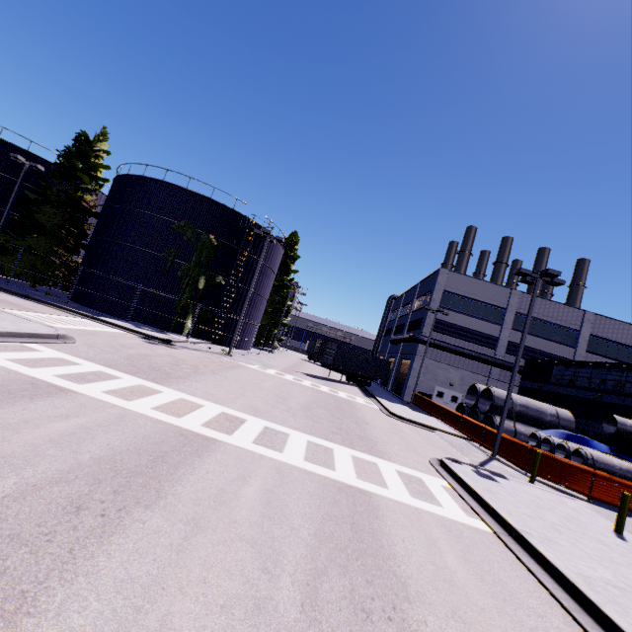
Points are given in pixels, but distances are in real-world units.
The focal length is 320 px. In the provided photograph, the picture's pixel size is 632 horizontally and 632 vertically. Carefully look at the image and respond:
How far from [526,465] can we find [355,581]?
14606 mm

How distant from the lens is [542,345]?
1337 inches

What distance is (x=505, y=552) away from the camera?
6.46 meters

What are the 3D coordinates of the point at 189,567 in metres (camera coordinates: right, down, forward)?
(-1.45, 2.88, 3.62)

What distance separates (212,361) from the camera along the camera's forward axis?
1945 centimetres

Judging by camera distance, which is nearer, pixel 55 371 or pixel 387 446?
pixel 55 371

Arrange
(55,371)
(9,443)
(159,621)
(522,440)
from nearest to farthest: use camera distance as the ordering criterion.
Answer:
(159,621) → (9,443) → (55,371) → (522,440)

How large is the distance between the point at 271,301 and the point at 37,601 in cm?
4280

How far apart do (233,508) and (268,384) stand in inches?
499

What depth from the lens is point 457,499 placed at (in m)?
8.75

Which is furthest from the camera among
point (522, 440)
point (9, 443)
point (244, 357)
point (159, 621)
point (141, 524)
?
point (244, 357)

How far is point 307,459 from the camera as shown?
26.7 ft

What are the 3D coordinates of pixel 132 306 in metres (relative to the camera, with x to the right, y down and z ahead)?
(-14.02, -0.72, 24.19)

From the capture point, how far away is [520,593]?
5.18m

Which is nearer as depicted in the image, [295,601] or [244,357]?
[295,601]

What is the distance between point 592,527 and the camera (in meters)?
9.15

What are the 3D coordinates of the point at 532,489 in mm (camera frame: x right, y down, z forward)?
(7904, 6320, 11523)

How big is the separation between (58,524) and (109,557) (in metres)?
0.78

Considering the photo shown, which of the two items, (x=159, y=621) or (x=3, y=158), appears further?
(x=3, y=158)

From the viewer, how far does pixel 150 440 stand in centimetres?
642

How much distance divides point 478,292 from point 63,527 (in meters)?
37.7

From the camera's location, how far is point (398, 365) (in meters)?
40.7

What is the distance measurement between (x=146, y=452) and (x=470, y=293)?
35.5 metres
